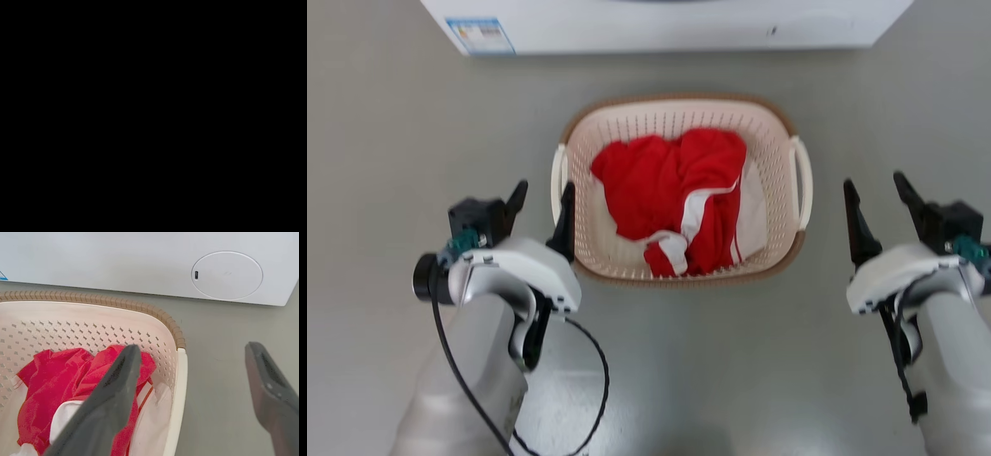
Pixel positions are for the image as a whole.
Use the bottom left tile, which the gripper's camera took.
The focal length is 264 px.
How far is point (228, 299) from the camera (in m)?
0.441
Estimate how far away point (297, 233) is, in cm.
31.8
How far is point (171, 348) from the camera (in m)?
0.326
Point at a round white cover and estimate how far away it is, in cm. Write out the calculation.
Pixel: (226, 276)
Edges: (191, 272), (262, 279)
Size in pixels = √((262 - 191)² + (279 - 272)²) = 71 px
Physical size ≈ 10.7 cm
Depth = focal length · physical size / size in pixels = 264 · 10.7 / 71 = 39.8 cm
